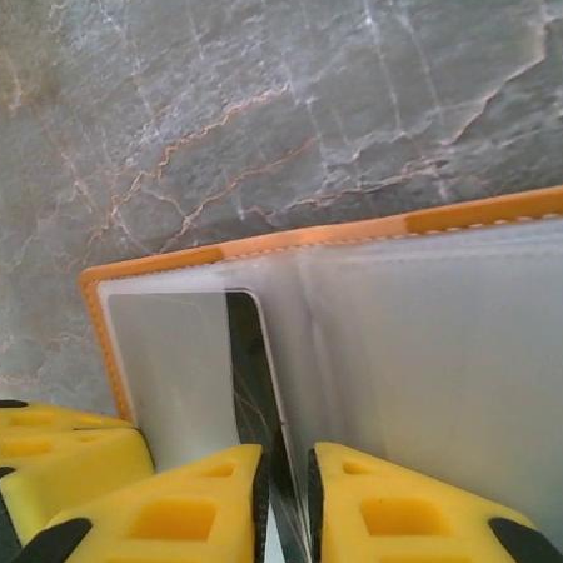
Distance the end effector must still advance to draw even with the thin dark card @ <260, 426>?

About 1.3 centimeters.

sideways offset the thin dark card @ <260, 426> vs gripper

Around 0.6 centimeters to the left.

